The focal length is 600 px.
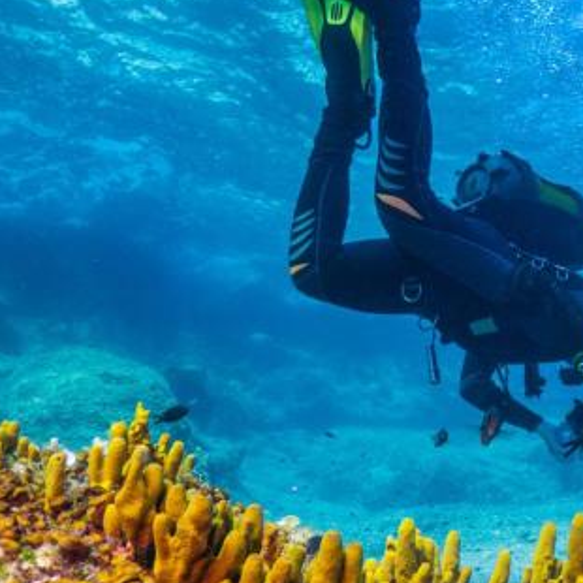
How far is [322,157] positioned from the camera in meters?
6.22

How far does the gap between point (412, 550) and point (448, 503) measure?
16.9 m

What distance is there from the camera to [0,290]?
83.8 ft

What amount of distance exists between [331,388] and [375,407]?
2.55 metres

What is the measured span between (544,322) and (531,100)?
2012 centimetres

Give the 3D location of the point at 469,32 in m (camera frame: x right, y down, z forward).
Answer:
(5.66, -8.13, 19.57)

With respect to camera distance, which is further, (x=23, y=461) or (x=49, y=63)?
(x=49, y=63)

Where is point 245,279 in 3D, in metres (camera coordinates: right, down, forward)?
(-2.80, -0.65, 37.60)

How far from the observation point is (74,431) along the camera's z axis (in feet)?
46.9

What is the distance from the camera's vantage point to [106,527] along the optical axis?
262 cm

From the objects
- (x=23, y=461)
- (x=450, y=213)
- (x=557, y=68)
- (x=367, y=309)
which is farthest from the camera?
(x=557, y=68)

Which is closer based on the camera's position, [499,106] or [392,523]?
[392,523]

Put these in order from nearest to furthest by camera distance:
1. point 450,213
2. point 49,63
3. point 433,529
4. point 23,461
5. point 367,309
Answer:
point 23,461 → point 450,213 → point 367,309 → point 433,529 → point 49,63

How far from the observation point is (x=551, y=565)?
3.26m

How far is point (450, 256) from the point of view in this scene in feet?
17.5

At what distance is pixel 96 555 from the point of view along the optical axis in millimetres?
2520

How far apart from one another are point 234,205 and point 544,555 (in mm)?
34824

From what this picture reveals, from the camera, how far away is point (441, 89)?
903 inches

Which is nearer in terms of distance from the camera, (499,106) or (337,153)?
(337,153)

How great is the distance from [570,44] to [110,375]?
17647 mm

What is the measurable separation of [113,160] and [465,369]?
30.0 meters

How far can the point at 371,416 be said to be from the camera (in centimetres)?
2962

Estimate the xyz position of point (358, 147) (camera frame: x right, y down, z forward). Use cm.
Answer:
(73, -154, 664)
